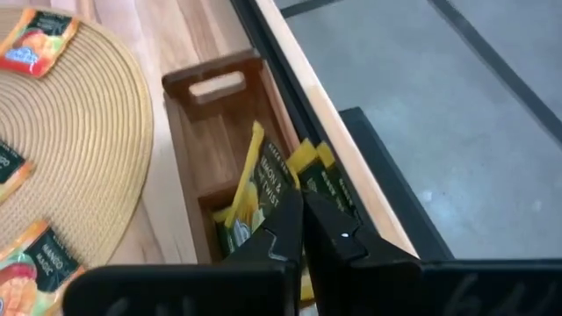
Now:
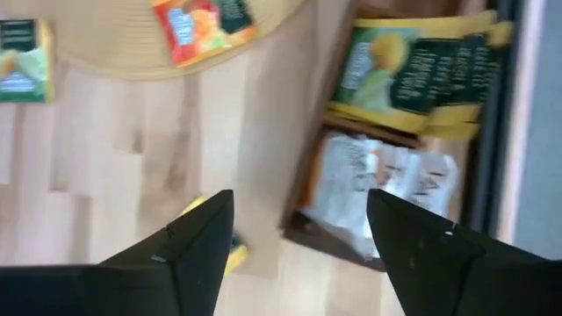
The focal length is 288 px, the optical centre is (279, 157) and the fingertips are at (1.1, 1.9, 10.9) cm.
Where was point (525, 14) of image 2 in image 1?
[325, 128]
